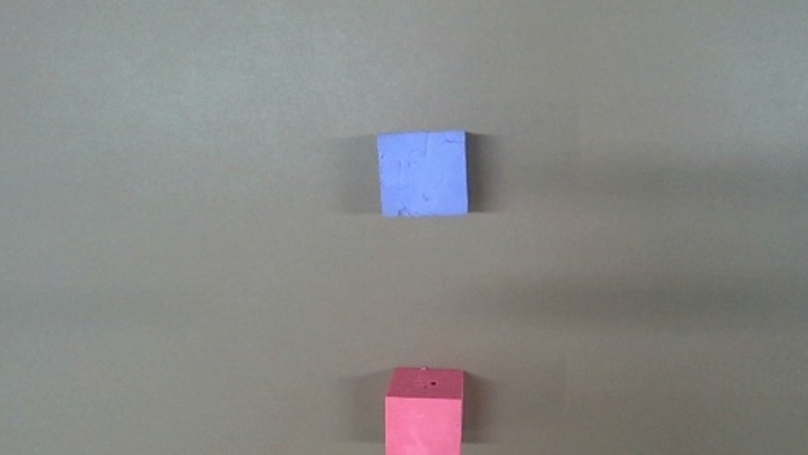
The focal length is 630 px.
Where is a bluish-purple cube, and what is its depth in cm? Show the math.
Pixel: (425, 161)
Edge pixels: (380, 176), (466, 172)
Size in pixels = √((466 − 380)² + (176 − 172)²) = 86 px
Actual size ≈ 6.1 cm
Depth = focal length × actual size / size in pixels = 630 × 6.1 / 86 = 44.7 cm
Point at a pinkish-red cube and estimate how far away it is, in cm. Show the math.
Pixel: (425, 395)
Edge pixels: (386, 416), (462, 416)
Size in pixels = 462 − 386 = 76 px
Actual size ≈ 6.0 cm
Depth = focal length × actual size / size in pixels = 630 × 6.0 / 76 = 49.7 cm
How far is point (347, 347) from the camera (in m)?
0.54
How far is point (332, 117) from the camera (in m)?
0.49
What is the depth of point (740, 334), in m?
0.54
